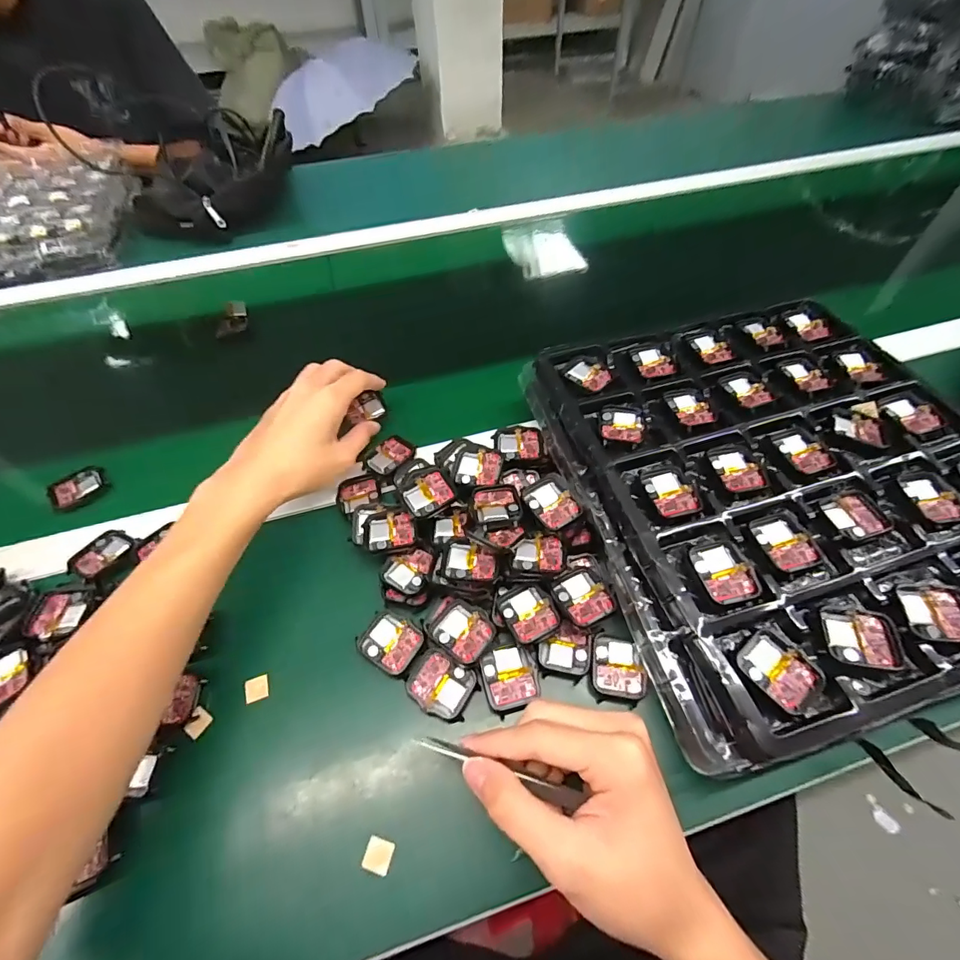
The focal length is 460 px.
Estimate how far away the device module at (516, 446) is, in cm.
41.2
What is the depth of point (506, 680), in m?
0.318
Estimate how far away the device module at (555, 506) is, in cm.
36.0
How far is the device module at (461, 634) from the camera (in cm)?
33.4
